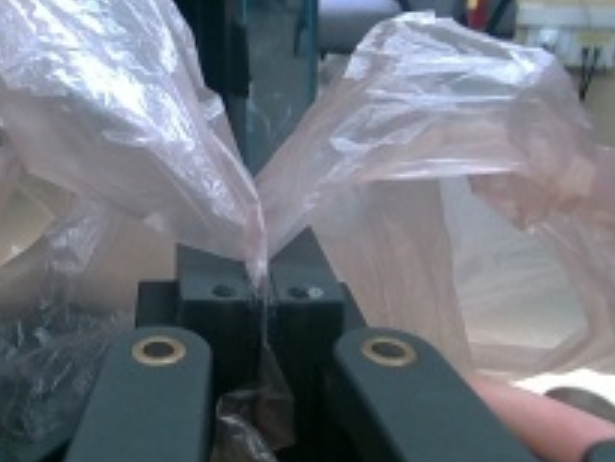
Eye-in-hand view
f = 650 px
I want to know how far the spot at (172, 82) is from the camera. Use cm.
11.8 centimeters
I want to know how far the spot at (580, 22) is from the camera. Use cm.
144.0 centimeters
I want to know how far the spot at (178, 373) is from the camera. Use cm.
6.7 centimeters
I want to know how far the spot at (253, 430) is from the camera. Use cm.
8.7 centimeters
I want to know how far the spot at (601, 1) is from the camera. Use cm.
142.3 centimeters
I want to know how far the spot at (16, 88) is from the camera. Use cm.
9.9 centimeters
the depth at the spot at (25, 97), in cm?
10.0 centimeters
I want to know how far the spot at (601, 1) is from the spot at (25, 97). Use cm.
152.9 centimeters
